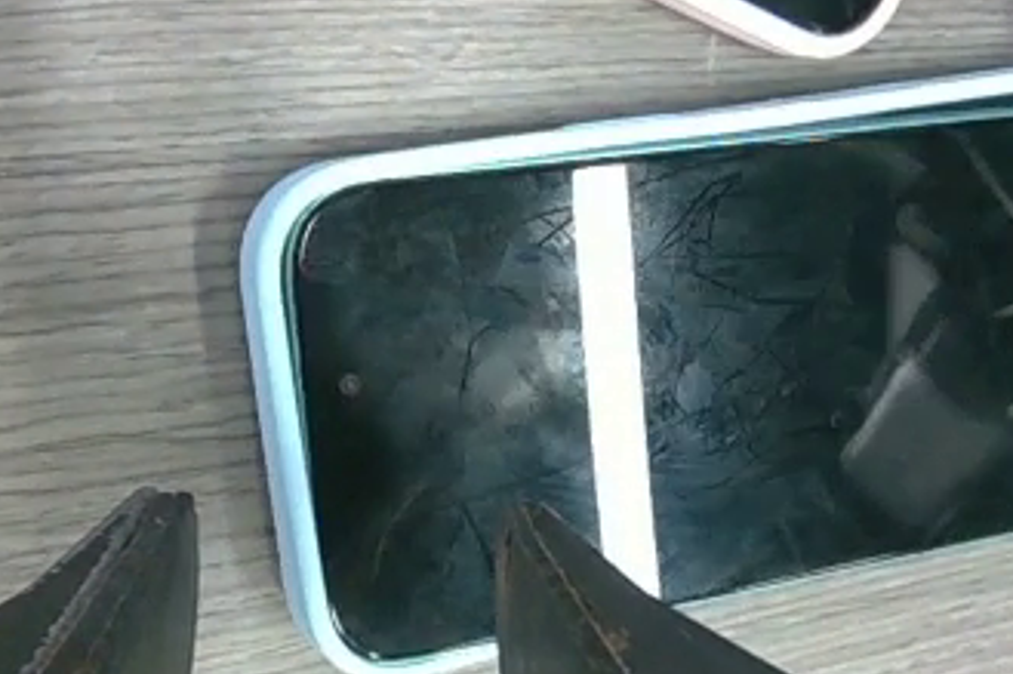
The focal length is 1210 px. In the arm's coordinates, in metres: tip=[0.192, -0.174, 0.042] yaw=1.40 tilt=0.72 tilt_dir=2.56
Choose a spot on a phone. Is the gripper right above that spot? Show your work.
Phone: pixel (780, 340)
Spot straight below the gripper: (297, 487)
Error right in the picture ≈ 0.078 m
Error up in the picture ≈ 0.016 m
Picture right, in the arm's axes = (cos(yaw), sin(yaw)) = (cos(1.40), sin(1.40)) = (0.170, 0.985)
Picture up, in the arm's axes = (-sin(yaw), cos(yaw)) = (-0.985, 0.170)
Move = error right × picture right + error up × picture up = 0.078 × (0.170, 0.985) + 0.016 × (-0.985, 0.170) = (-0.002, 0.080) m
Goal = tip + move = (0.192, -0.174) + (-0.002, 0.080) = (0.190, -0.094) m
Distance to move = √((-0.002)² + 0.080²) = 0.080 m
Lined up (within 0.02 m)? 0.080 ≥ 0.02, so no
